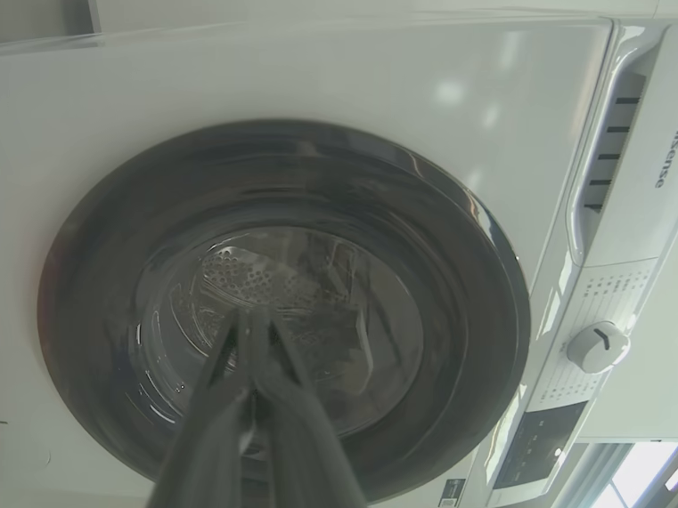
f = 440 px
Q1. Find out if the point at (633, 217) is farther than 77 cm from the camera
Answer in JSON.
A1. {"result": false}

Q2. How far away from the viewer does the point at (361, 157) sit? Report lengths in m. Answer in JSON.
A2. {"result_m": 0.343}

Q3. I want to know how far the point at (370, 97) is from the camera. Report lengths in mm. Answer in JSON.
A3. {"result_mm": 342}

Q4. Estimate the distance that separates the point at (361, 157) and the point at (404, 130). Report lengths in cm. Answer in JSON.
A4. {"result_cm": 4.1}

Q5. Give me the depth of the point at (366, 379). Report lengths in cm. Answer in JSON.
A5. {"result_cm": 49.0}

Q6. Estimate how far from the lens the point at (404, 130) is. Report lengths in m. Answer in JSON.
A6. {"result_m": 0.355}

